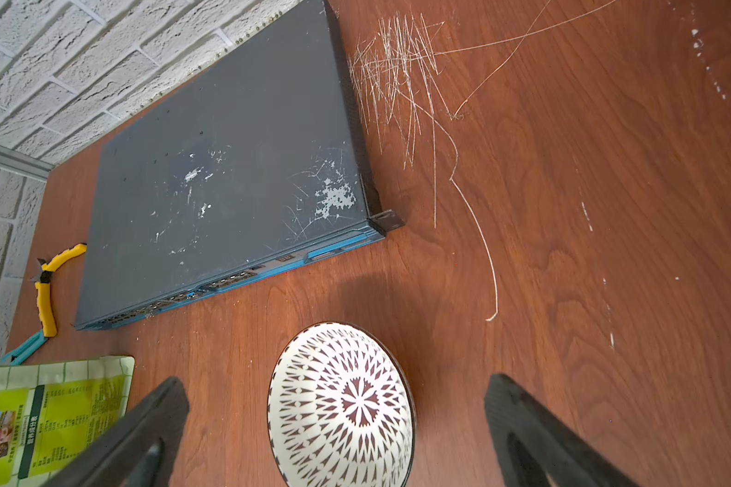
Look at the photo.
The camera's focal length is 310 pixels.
[request] What left-right shift would put the TCP in line with the white lattice bowl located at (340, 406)? Give it in mm. Leave out the unit. Count right as positive.
[reply] -4
[request] In the gripper frame, how far must I translate up or down so I'm aligned with the white lattice bowl? Give it in mm. Leave out the unit. Count up as positive.
[reply] -154
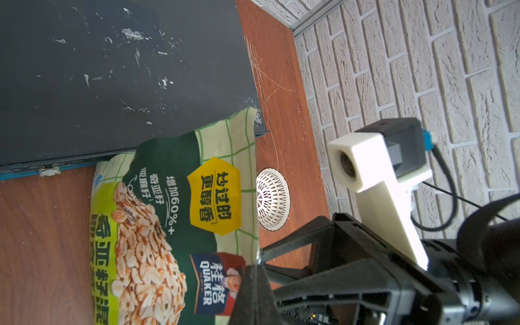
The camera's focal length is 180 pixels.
[request] What left-right shift would put the TCP in line with the white lattice bowl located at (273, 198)? Give it in mm. Leave out the unit. Use signs: + is right.
[reply] +37
